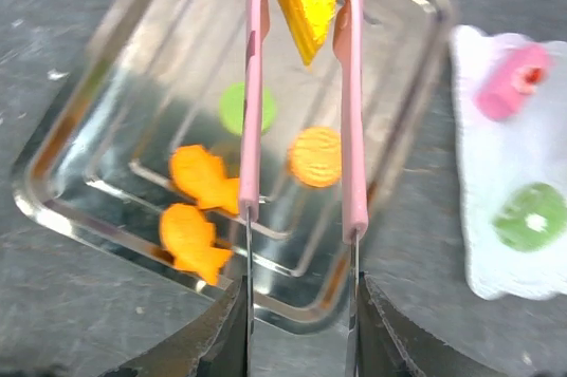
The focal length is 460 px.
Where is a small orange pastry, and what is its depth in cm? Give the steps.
Position in the image: (185, 228)
Edge pixels: (162, 214), (219, 271)
Size in the image = √((219 - 162)² + (271 - 214)²) = 81 px
Actual size ≈ 5.7 cm
Depth = focal length × actual size / size in the image = 460 × 5.7 / 81 = 32.4 cm
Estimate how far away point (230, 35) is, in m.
0.373
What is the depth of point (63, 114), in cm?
33.0
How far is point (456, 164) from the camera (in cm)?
41.5
